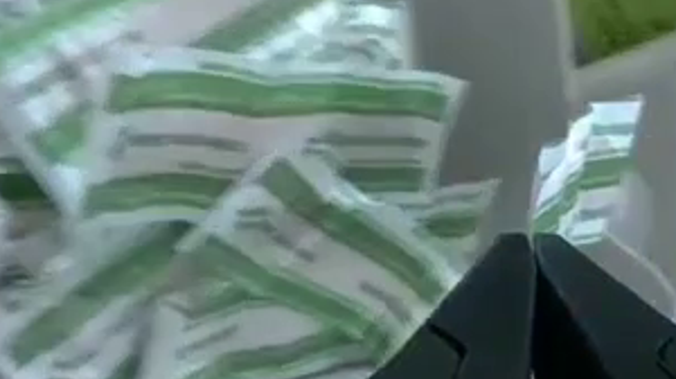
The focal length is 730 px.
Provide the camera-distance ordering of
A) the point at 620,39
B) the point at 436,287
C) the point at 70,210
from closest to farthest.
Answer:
1. the point at 70,210
2. the point at 436,287
3. the point at 620,39

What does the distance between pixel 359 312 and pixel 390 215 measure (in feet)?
0.08

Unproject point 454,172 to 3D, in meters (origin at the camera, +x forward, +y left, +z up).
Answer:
(0.212, -0.034, 0.005)

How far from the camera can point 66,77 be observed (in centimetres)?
14.1

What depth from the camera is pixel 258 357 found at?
16.5 cm

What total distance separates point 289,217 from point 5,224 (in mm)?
51

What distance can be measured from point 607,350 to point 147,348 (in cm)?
10.1

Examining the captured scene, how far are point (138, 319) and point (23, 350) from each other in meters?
0.02

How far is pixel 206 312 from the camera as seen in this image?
0.504 feet

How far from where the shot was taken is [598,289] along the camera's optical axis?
82 mm

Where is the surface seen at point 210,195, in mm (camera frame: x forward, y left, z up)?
(144, 23, -1)

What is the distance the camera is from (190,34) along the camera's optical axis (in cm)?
15.6

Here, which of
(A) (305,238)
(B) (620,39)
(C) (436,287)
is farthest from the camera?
(B) (620,39)

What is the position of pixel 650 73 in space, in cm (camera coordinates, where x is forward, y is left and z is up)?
(17.5, -7.9, 2.9)

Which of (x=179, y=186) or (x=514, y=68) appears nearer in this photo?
(x=179, y=186)

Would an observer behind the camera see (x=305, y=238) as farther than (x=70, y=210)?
Yes

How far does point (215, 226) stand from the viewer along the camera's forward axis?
14.7cm

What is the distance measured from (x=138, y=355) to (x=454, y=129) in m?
0.11

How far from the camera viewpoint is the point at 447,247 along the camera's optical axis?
0.621 feet

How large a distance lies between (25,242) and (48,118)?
22 millimetres

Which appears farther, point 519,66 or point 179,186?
point 519,66

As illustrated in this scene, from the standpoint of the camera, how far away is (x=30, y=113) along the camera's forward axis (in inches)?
5.42

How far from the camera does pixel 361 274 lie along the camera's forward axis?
171mm
